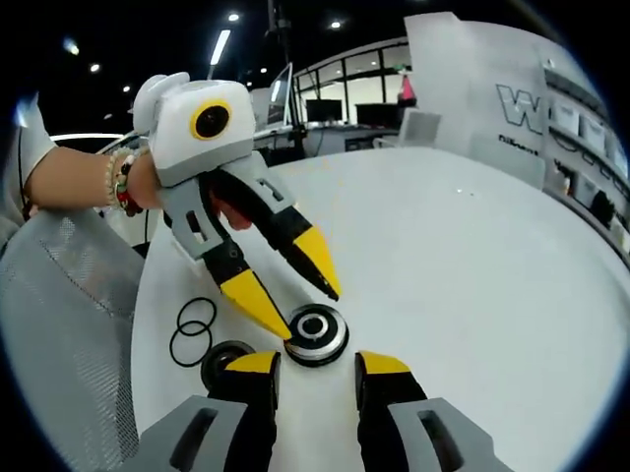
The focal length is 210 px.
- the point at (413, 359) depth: 12 centimeters
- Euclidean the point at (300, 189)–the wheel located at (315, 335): 32 centimeters
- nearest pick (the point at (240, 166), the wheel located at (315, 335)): the wheel located at (315, 335)
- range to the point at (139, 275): 23 centimeters
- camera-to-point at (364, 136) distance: 191 centimeters
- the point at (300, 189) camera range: 39 centimeters
